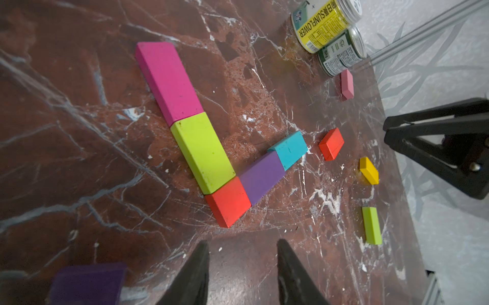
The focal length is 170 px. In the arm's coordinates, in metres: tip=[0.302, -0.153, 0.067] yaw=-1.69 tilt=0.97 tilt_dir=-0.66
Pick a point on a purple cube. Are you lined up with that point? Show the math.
Purple cube: at (87, 283)
Going straight down, the gripper lands at: (201, 236)
Error right in the picture ≈ -0.067 m
Error up in the picture ≈ -0.014 m
Picture right, in the arm's axes = (cos(yaw), sin(yaw)) = (cos(-1.69), sin(-1.69)) = (-0.119, -0.993)
Picture up, in the arm's axes = (-sin(yaw), cos(yaw)) = (0.993, -0.119)
Move = error right × picture right + error up × picture up = -0.067 × (-0.119, -0.993) + (-0.014) × (0.993, -0.119) = (-0.006, 0.068) m
New position = tip + move = (0.302, -0.153) + (-0.006, 0.068) = (0.296, -0.085) m
Distance to move = √((-0.006)² + 0.068²) = 0.068 m
Lined up (within 0.02 m)? 0.068 ≥ 0.02, so no
